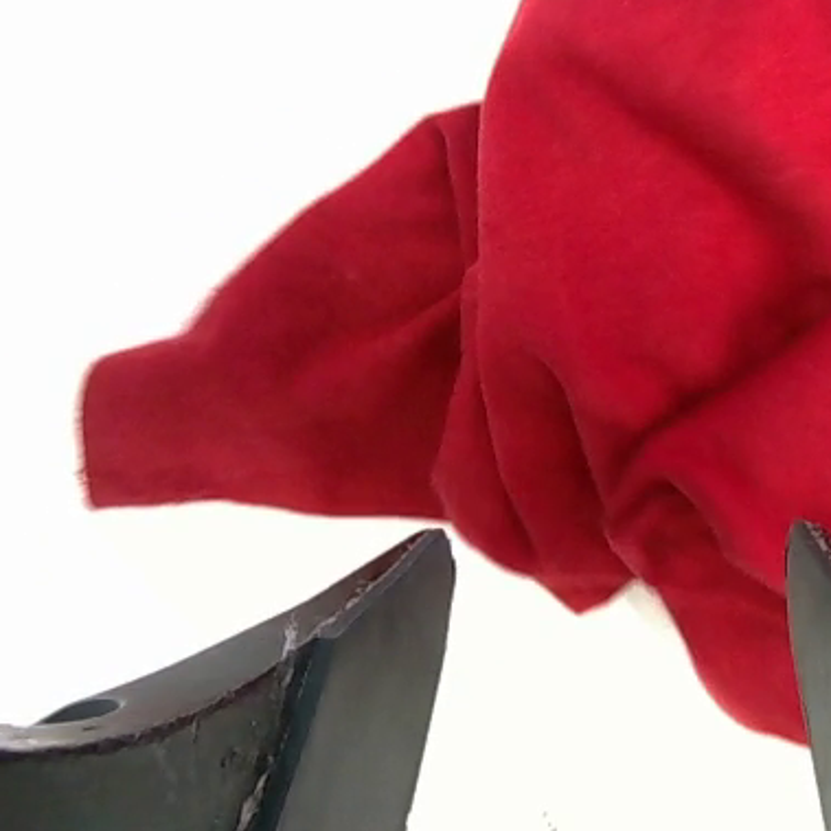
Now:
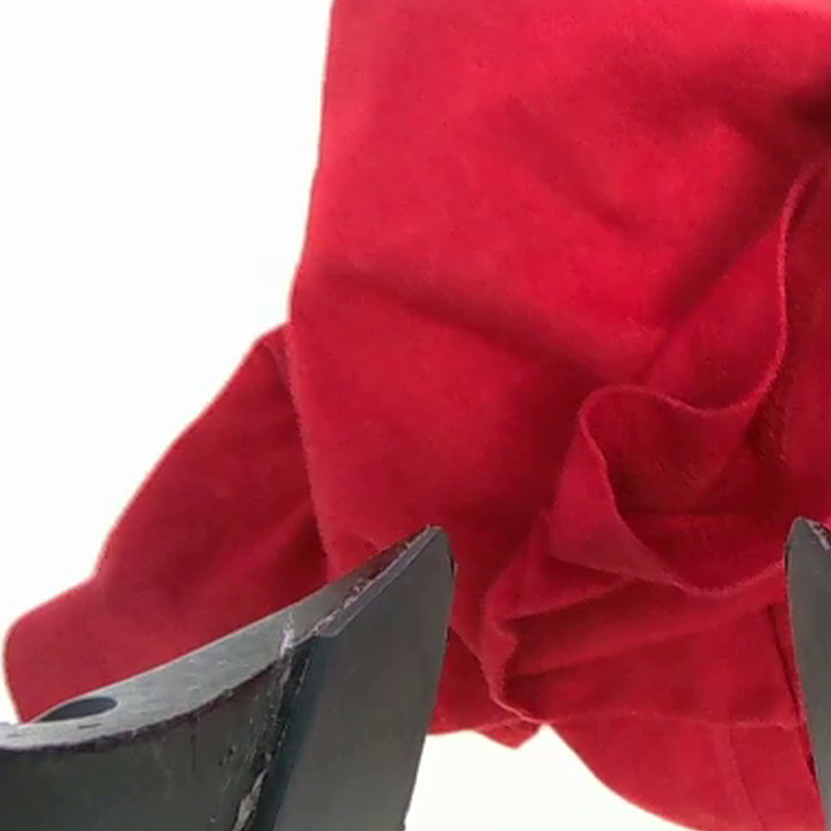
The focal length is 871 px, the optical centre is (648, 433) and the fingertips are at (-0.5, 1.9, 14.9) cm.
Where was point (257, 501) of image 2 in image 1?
[387, 293]
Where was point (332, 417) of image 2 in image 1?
[517, 213]
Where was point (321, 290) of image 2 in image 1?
[536, 66]
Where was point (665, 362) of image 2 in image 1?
out of view
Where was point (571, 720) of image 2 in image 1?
[680, 594]
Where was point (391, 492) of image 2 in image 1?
[566, 311]
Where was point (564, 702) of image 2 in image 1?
[678, 576]
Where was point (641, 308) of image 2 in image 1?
out of view
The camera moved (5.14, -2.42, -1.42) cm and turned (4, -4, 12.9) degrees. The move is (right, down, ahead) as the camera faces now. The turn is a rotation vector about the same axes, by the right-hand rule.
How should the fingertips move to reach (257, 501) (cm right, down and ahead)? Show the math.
Match in image 1: (387, 293)
Lens distortion: small
With the camera's turn undone = (387, 293) rotated by (-4, 4, -12.9) degrees = (436, 410)
Disparity in x = 436 − 257 = 179 px
Pixels from centre = 436 − 648 = -212 px
Depth = (focal length × move right − pixels from centre × move ahead) ÷ disparity = (871 × 5.14 − (-212) × (-1.42)) ÷ 179 = (4476.94 − 301.04) ÷ 179 = 4175.9 ÷ 179 = 23.3 cm
Right of the camera = (x − centre x) × depth ÷ focal length = (257 − 648) × 23.3 ÷ 871 = -10.5 cm
Down from the camera = (y − centre y) × depth ÷ focal length = (501 − 433) × 23.3 ÷ 871 = 1.8 cm
Offset = (right, down, depth) − fingertips = (-10.5, 1.8, 23.3) − (-0.5, 1.9, 14.9) = (-10.0, -0.1, 8.4) cm
If I closed now, would that point be between the fingertips? no
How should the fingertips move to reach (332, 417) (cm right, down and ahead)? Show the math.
Match in image 1: (517, 213)
Lens distortion: small
With the camera's turn undone = (517, 213) rotated by (-4, 4, -12.9) degrees = (542, 305)
Disparity in x = 542 − 332 = 210 px
Pixels from centre = 542 − 648 = -106 px
Depth = (focal length × move right − pixels from centre × move ahead) ÷ disparity = (871 × 5.14 − (-106) × (-1.42)) ÷ 210 = (4476.94 − 150.52) ÷ 210 = 4326.42 ÷ 210 = 20.6 cm
Right of the camera = (x − centre x) × depth ÷ focal length = (332 − 648) × 20.6 ÷ 871 = -7.5 cm
Down from the camera = (y − centre y) × depth ÷ focal length = (417 − 433) × 20.6 ÷ 871 = -0.4 cm
Offset = (right, down, depth) − fingertips = (-7.5, -0.4, 20.6) − (-0.5, 1.9, 14.9) = (-7.0, -2.3, 5.7) cm
If I closed now, would that point be between the fingertips? no
